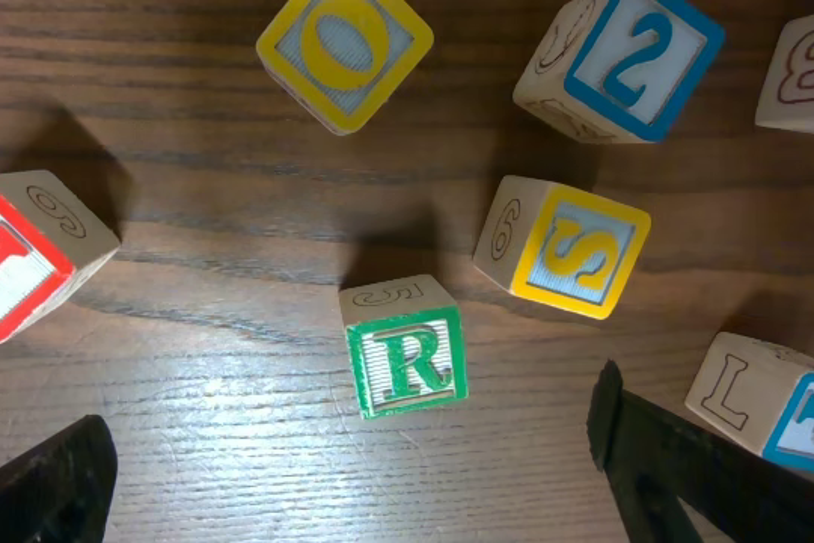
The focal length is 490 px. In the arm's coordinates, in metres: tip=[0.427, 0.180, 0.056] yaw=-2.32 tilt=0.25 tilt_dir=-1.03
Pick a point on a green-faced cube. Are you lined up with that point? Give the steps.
Green-faced cube: pixel (401, 315)
Where the gripper would land: (329, 341)
Offset right in the image ≈ 0.017 m
Offset up in the image ≈ 0.017 m
Image right, in the arm's axes = (cos(yaw), sin(yaw)) = (cos(-2.32), sin(-2.32)) = (-0.681, -0.732)
Image up, in the arm's axes = (-sin(yaw), cos(yaw)) = (0.732, -0.681)
Move = offset right × image right + offset up × image up = 0.017 × (-0.681, -0.732) + 0.017 × (0.732, -0.681) = (0.001, -0.024) m
Goal = tip + move = (0.427, 0.180) + (0.001, -0.024) = (0.428, 0.156) m
Length of the move = √(0.001² + (-0.024)²) = 0.024 m
Lined up (within 0.02 m)? 0.024 ≥ 0.02, so no
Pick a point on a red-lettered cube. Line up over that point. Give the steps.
Red-lettered cube: pixel (12, 243)
Where the gripper would land: (329, 341)
Offset right in the image ≈ -0.074 m
Offset up in the image ≈ 0.036 m
Image right, in the arm's axes = (cos(yaw), sin(yaw)) = (cos(-2.32), sin(-2.32)) = (-0.681, -0.732)
Image up, in the arm's axes = (-sin(yaw), cos(yaw)) = (0.732, -0.681)
Move = offset right × image right + offset up × image up = -0.074 × (-0.681, -0.732) + 0.036 × (0.732, -0.681) = (0.077, 0.030) m
Goal = tip + move = (0.427, 0.180) + (0.077, 0.030) = (0.504, 0.210) m
Length of the move = √(0.077² + 0.030²) = 0.083 m
Already lined up (within 0.02 m)? 0.083 ≥ 0.02, so no
